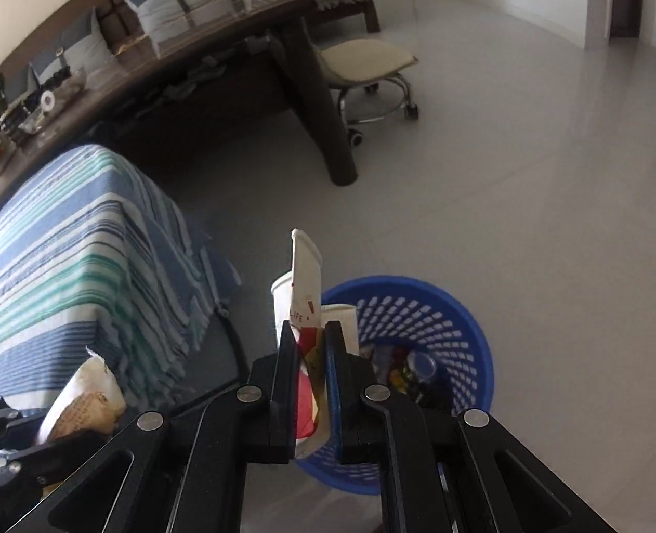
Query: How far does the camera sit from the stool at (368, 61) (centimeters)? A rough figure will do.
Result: About 75cm.
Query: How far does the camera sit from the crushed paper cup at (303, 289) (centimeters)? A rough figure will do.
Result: About 12cm.
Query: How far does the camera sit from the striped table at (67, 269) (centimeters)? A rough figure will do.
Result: About 22cm.
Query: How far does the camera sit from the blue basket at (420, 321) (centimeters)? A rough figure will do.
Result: About 43cm.
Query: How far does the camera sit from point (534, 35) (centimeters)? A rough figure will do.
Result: About 113cm.
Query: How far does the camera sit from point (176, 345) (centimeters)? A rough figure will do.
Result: About 35cm.
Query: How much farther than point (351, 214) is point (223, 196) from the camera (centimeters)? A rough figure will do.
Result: Point (223, 196) sits 14cm further back.
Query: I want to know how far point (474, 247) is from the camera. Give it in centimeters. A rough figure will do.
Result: 65cm.
